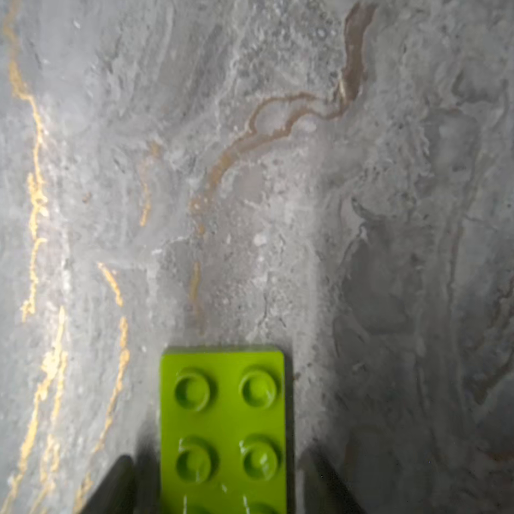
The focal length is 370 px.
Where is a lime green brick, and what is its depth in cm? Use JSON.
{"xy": [223, 392], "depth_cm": 9.5}
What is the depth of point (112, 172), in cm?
10.1
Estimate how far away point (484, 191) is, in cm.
10.5
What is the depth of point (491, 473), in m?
0.105
